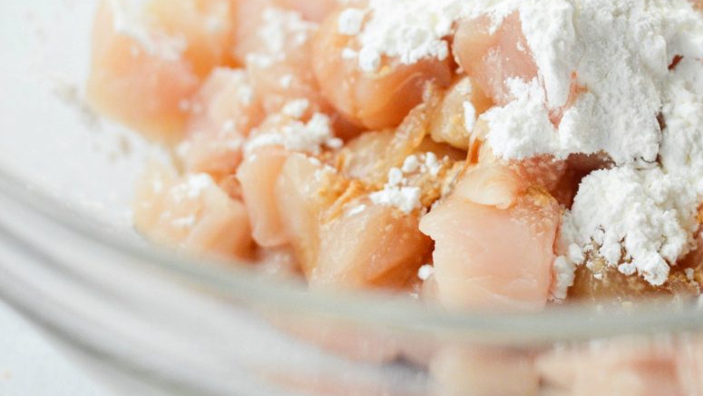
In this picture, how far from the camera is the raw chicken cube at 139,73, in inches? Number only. 18.0
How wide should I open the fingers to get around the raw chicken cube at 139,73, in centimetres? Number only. 2.1
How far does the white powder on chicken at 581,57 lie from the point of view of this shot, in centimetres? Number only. 40.7
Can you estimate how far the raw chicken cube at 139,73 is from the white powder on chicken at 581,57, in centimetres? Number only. 9.8
